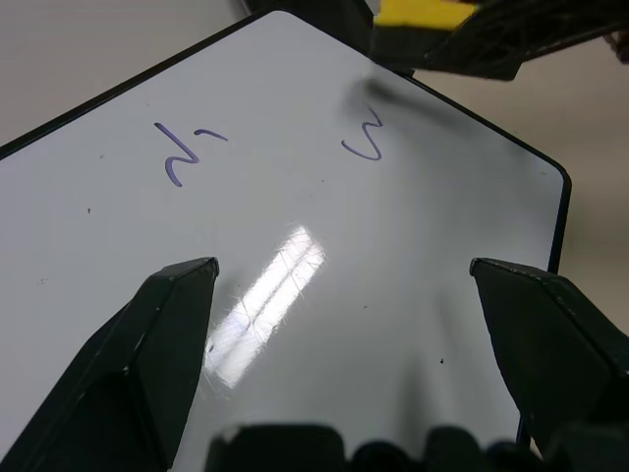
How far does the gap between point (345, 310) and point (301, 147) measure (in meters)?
0.074

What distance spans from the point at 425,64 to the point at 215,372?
0.142 meters

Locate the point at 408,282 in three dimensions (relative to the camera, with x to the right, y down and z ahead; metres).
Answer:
(0.034, 0.016, 0.143)

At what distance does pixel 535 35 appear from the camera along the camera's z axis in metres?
0.132

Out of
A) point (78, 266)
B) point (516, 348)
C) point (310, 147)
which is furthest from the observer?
point (310, 147)

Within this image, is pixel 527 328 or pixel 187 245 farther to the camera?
pixel 187 245

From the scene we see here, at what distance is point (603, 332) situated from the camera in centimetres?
6.4

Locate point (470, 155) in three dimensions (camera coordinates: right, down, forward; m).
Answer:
(0.078, -0.042, 0.195)

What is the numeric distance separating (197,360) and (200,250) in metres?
0.050

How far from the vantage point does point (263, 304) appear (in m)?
0.126

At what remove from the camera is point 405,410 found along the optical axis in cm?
11.8

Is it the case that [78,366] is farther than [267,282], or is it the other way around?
[267,282]

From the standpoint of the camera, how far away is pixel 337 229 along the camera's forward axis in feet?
0.489

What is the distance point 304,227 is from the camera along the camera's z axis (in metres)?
0.146

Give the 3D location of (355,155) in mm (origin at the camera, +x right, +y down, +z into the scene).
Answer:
(18, -37, 174)

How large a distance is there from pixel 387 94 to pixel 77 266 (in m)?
0.164

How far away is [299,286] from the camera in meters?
0.132

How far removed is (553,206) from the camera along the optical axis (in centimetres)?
18.9

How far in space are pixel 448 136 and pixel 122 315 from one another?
0.179 meters

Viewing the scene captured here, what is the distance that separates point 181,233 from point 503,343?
101 mm

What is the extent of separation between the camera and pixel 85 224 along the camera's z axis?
0.122m

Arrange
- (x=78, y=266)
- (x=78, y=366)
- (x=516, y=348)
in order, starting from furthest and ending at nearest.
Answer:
(x=78, y=266) > (x=516, y=348) > (x=78, y=366)
